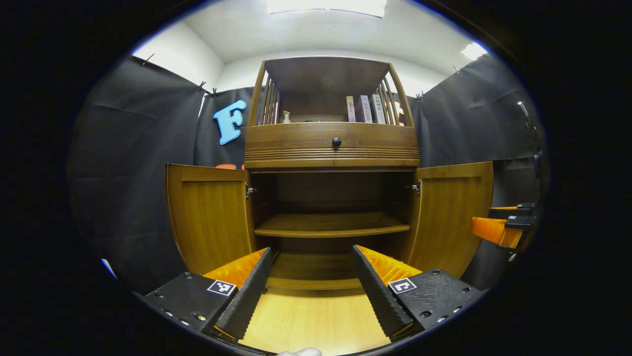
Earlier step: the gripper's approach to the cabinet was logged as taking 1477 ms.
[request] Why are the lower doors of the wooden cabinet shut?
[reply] They aren't shut; both are open.
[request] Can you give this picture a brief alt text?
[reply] Gripper facing an open wooden cabinet
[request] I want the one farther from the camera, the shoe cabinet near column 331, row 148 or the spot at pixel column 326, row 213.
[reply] Of the shoe cabinet near column 331, row 148 and the spot at pixel column 326, row 213, the more remote from the camera is the spot at pixel column 326, row 213.
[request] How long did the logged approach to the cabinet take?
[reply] The approach was logged as taking 1477 ms.
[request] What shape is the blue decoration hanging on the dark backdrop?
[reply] It is shaped like the letter F.
